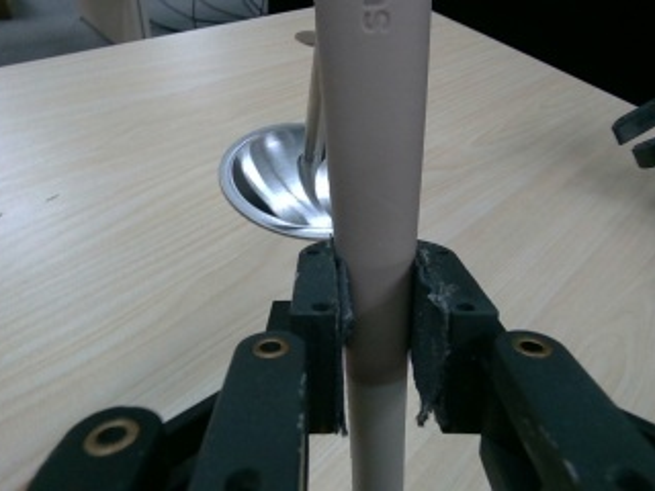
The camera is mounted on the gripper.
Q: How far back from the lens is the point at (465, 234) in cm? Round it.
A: 35 cm
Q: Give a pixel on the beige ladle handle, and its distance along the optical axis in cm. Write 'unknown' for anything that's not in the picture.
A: (375, 205), 8 cm
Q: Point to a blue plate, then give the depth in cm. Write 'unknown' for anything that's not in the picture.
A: unknown
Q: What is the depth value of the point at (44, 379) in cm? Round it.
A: 23 cm
